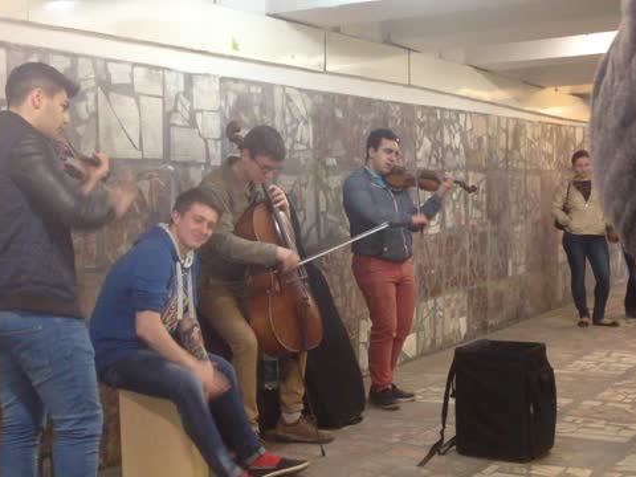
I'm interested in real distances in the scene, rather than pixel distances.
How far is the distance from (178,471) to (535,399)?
1688 millimetres

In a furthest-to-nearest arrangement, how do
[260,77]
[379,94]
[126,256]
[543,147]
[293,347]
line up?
[543,147] > [379,94] > [260,77] > [293,347] > [126,256]

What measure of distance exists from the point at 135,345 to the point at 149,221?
0.99 m

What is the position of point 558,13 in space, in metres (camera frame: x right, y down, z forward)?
(1.57, -1.47, 5.80)

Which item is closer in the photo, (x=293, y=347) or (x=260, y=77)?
(x=293, y=347)

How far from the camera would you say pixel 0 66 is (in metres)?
3.44

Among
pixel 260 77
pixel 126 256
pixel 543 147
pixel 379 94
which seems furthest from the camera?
pixel 543 147

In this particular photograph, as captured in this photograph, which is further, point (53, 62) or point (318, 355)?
point (318, 355)

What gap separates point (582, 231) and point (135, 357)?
217 inches

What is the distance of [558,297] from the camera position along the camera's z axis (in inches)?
372

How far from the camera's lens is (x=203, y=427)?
125 inches

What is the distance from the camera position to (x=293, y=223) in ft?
14.7

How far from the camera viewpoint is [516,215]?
27.8 ft

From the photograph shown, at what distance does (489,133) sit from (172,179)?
4249 millimetres

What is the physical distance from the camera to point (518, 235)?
853 centimetres

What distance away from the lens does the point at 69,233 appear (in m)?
3.09

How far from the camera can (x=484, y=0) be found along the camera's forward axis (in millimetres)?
5211

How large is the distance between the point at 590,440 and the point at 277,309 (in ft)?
5.56

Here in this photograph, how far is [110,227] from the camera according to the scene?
3.97 m

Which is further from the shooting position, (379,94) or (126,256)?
(379,94)

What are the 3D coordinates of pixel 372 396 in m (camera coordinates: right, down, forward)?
(0.32, 0.93, 5.16)

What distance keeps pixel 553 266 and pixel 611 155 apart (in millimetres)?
9016

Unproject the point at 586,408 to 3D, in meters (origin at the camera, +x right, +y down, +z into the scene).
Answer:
(1.51, 0.96, 5.02)
